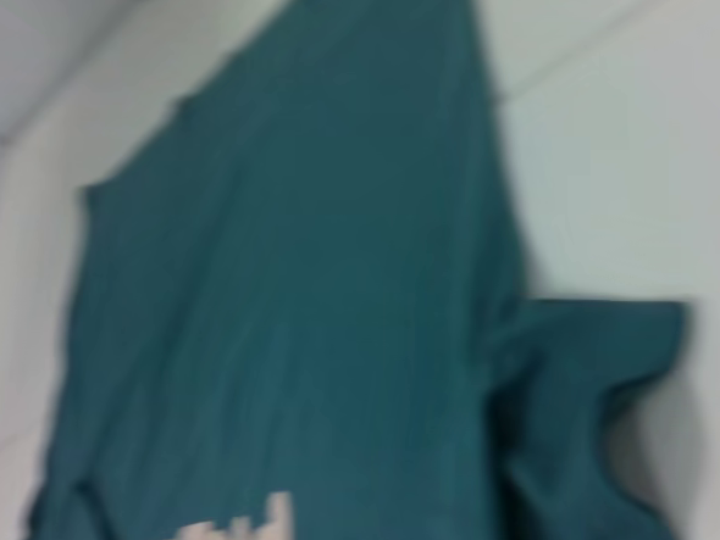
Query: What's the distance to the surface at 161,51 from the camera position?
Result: approximately 35.0 inches
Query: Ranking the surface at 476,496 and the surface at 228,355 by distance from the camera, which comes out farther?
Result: the surface at 228,355
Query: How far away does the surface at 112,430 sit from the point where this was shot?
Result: approximately 24.1 inches
